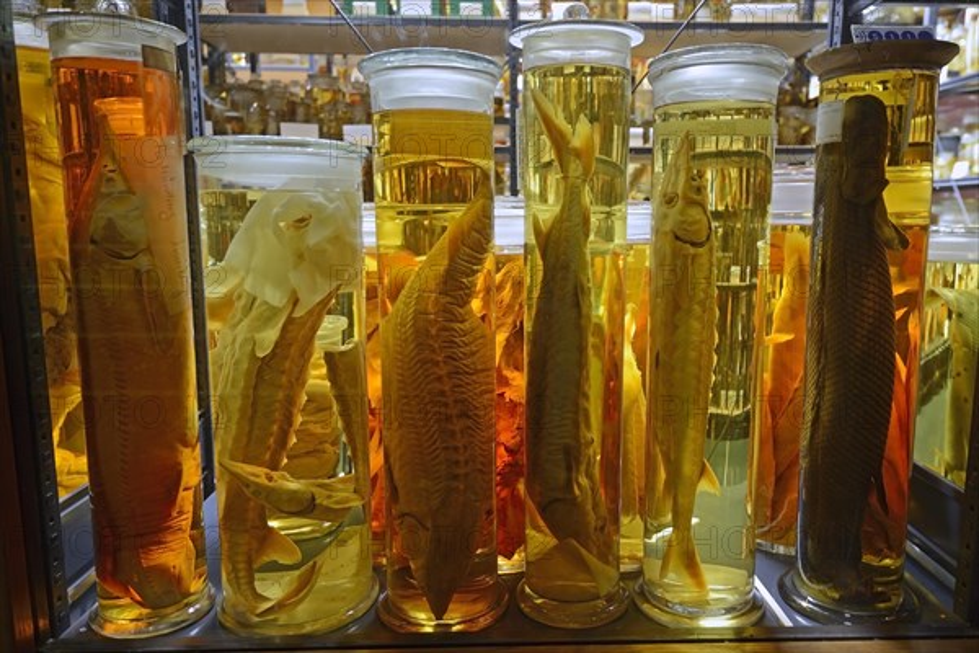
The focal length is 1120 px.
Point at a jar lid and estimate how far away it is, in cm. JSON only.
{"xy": [881, 57], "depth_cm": 107.3}
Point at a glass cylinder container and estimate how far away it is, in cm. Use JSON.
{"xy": [131, 317], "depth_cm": 108.5}
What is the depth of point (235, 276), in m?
1.065
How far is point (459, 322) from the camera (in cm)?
108.6
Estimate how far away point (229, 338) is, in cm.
107.8
